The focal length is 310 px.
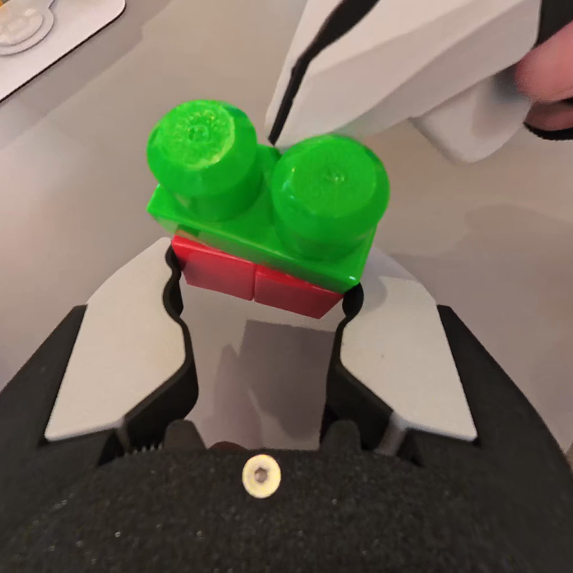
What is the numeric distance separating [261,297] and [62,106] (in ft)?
1.091

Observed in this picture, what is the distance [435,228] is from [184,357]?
0.198 meters

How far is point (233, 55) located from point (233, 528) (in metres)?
0.361

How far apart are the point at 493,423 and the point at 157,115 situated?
0.322 metres

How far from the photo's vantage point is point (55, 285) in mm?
226

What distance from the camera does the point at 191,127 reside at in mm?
67

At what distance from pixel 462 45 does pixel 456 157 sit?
4.2 cm

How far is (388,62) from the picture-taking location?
6.1 cm

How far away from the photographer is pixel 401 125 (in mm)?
245

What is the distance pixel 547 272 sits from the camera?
20.2 centimetres

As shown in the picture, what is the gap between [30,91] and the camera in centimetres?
29.6

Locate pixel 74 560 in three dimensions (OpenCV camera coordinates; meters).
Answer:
(-0.028, 0.036, 0.042)

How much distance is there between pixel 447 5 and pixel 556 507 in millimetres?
86

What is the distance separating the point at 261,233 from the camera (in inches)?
3.29

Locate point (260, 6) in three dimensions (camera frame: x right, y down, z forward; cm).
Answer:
(-3.0, -30.2, 30.6)

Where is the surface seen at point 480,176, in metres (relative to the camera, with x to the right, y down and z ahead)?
(0.137, -0.080, 0.225)

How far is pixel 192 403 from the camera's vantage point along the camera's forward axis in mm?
78

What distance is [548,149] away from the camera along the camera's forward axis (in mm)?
228
